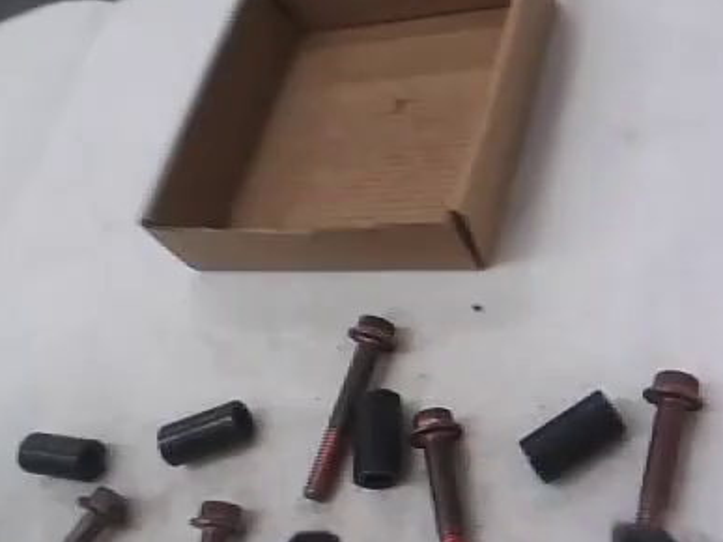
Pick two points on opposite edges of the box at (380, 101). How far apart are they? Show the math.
Real size ≈ 15.4 cm
Opposite edges: (195, 101), (529, 101)
Size in pixels = 529 - 195 = 334 px
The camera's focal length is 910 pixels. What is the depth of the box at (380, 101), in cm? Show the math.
Distance = focal length · real size / size in pixels = 910 · 15.4 / 334 = 42.0 cm
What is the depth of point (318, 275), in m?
0.401
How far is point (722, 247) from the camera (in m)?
0.341
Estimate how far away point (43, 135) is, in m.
0.521
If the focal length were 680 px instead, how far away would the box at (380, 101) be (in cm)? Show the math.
Distance = focal length · real size / size in pixels = 680 · 15.4 / 334 = 31.4 cm
